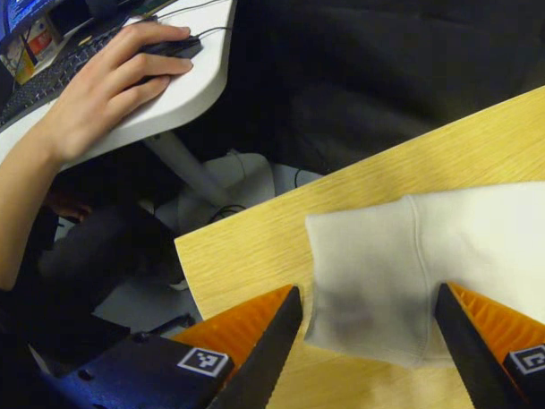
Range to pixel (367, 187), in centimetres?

~16.5 centimetres.

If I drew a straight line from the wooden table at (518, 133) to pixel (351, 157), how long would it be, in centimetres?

~91.8 centimetres.

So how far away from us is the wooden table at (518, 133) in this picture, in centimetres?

~14.6 centimetres.

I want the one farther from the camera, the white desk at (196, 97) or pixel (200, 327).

The white desk at (196, 97).

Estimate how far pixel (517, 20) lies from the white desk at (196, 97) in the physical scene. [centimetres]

~67.6 centimetres.

